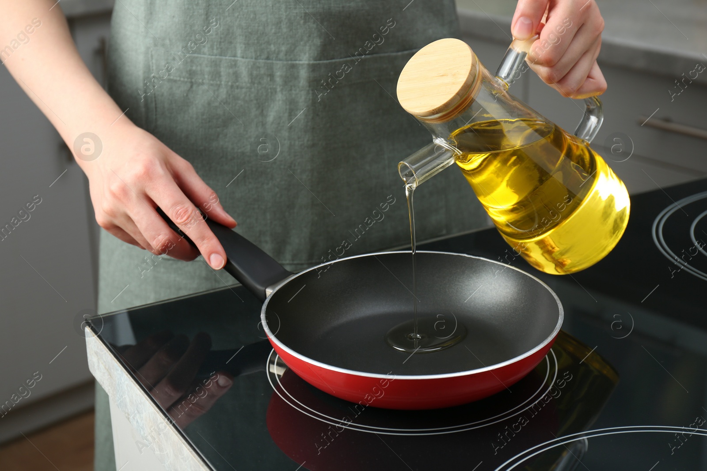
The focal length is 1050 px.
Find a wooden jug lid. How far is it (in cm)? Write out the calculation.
Position in the image: (438, 78)
Edge pixels: (404, 109), (471, 49)
Span in the image = √((471 − 404)² + (109 − 49)²) = 90 px
Physical span ≈ 6.2 cm
Depth = focal length × physical span / span in the image = 1050 × 6.2 / 90 = 72.3 cm
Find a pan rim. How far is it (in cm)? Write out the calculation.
Position in the image: (411, 377)
Edge pixels: (262, 324), (561, 324)
Span in the image = 561 − 262 = 299 px
Physical span ≈ 21.1 cm
Depth = focal length × physical span / span in the image = 1050 × 21.1 / 299 = 74.1 cm
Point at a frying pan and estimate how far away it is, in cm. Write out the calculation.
Position in the image: (380, 301)
Edge pixels: (168, 222), (552, 343)
Span in the image = √((552 − 168)² + (343 − 222)²) = 403 px
Physical span ≈ 32.6 cm
Depth = focal length × physical span / span in the image = 1050 × 32.6 / 403 = 84.9 cm
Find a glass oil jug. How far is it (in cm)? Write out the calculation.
Position in the image: (514, 157)
Edge pixels: (412, 58), (610, 250)
Span in the image = √((610 − 412)² + (250 − 58)²) = 276 px
Physical span ≈ 21.0 cm
Depth = focal length × physical span / span in the image = 1050 × 21.0 / 276 = 79.9 cm
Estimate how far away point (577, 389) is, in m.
0.765
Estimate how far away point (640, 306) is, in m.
0.888
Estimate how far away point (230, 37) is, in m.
1.071
